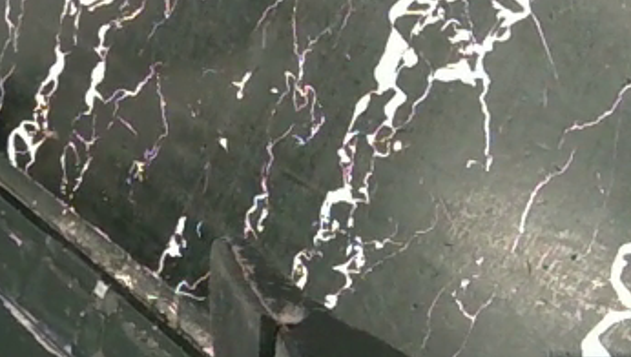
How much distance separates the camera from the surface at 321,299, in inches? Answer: 17.1in
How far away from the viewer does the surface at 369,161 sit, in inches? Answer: 16.4in
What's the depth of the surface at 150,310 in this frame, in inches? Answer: 19.1in
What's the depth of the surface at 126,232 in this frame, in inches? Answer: 19.0in
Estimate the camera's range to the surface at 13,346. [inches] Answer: 20.9in
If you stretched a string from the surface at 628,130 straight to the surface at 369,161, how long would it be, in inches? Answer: 4.5in
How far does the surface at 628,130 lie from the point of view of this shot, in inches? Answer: 14.6in
